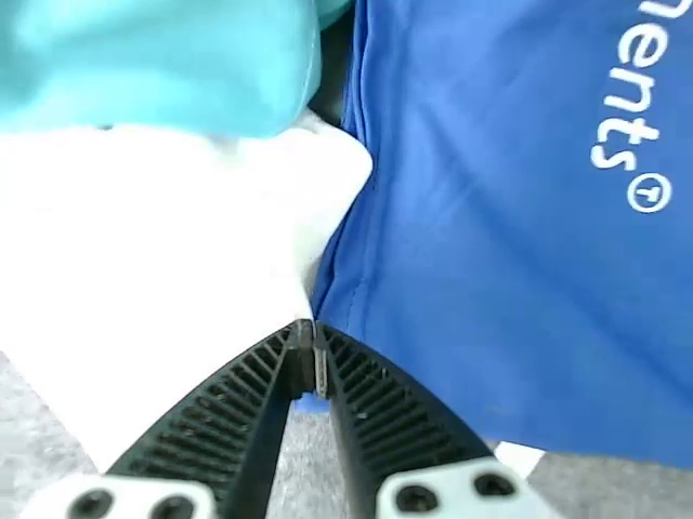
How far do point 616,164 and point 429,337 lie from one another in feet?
0.25

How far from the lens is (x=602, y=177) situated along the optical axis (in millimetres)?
148

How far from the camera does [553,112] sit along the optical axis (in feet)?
0.48

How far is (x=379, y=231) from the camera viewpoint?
0.471 feet

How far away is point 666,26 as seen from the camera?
14.1 centimetres

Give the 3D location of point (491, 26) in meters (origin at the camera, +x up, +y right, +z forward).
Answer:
(0.064, 0.045, 0.140)

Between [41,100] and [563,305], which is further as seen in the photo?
[563,305]

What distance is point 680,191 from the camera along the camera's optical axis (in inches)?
5.78

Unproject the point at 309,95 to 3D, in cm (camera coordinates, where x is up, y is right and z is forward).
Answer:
(4.2, -0.7, 13.1)

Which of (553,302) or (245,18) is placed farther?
(553,302)

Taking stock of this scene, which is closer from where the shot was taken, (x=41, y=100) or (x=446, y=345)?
(x=41, y=100)

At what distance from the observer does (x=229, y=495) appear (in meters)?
0.07

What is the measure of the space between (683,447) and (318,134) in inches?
5.90

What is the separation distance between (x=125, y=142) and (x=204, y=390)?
0.235 feet

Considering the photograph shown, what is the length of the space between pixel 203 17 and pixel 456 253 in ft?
0.30

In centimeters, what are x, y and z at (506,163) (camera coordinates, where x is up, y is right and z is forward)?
(2.5, 4.9, 14.0)

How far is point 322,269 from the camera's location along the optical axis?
0.14 meters

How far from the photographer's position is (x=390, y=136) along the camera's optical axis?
0.14 metres

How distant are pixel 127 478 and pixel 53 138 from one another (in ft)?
0.31

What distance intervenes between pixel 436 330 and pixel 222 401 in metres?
0.07

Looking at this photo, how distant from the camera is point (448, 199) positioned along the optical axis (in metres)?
0.14
